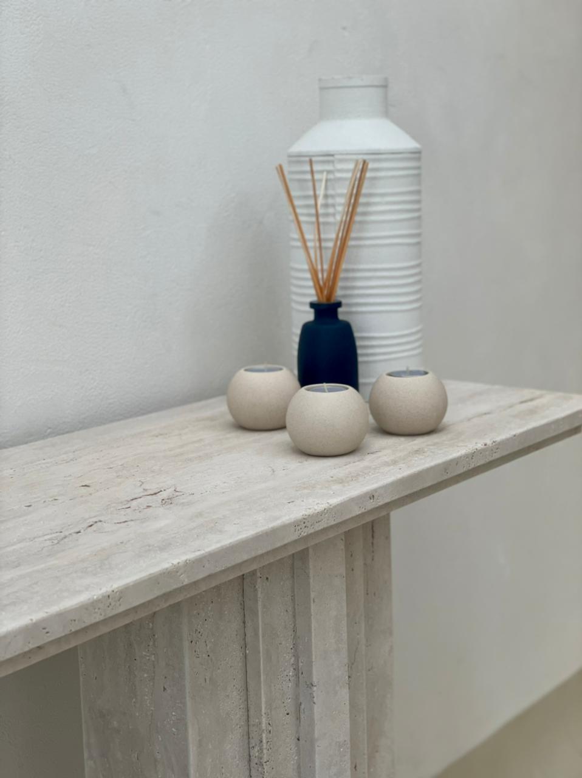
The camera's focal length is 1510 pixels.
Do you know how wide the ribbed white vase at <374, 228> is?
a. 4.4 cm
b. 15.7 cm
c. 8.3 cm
b. 15.7 cm
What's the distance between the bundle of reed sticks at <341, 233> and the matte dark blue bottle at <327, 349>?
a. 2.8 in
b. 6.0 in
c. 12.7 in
b. 6.0 in
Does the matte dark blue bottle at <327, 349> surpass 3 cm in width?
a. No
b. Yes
b. Yes
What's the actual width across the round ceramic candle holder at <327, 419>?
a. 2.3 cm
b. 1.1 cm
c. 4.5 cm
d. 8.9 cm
d. 8.9 cm
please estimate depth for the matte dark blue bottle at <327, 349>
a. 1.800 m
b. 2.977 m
a. 1.800 m
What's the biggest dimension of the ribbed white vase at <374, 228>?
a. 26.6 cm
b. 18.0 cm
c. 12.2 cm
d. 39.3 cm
d. 39.3 cm
